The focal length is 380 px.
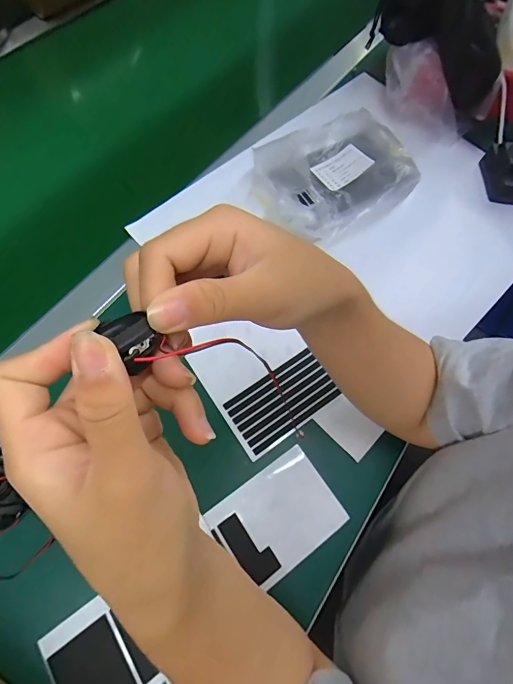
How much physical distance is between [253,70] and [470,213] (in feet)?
3.36

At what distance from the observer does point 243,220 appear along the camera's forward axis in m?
0.17

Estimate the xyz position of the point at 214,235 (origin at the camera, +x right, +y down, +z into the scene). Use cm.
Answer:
(-1.8, -4.7, 16.0)

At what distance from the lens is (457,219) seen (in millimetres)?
526

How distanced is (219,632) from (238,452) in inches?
7.44

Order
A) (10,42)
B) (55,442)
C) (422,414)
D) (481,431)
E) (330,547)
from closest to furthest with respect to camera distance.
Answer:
(55,442) → (481,431) → (422,414) → (330,547) → (10,42)

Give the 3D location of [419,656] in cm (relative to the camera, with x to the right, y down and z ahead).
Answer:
(9.5, 18.3, 23.2)

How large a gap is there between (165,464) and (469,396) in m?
0.23

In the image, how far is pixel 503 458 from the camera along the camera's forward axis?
0.862ft

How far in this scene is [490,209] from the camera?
512mm

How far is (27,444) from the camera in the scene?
0.434 ft

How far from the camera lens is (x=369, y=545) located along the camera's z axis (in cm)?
38.9

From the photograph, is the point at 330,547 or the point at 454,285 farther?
the point at 454,285

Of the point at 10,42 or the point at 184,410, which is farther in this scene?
the point at 10,42

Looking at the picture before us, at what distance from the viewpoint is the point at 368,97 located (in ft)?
1.75

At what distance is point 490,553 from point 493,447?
0.221ft

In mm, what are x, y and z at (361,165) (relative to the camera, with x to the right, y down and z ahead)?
(135, -228, 472)

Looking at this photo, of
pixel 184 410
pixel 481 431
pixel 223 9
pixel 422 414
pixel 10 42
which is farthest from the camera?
pixel 223 9

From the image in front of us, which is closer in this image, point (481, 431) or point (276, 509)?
point (481, 431)

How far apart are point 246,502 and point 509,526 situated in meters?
0.21

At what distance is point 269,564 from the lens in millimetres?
345

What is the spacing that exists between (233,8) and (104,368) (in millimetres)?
1305

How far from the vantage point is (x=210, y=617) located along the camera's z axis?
188 mm
